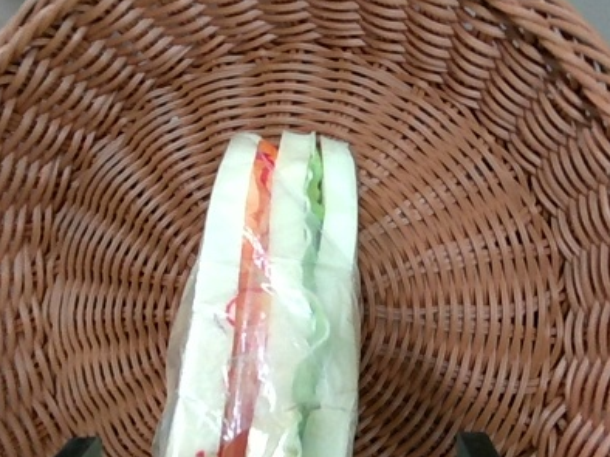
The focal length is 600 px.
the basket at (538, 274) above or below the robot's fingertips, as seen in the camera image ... above
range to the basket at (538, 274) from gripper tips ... 125 mm
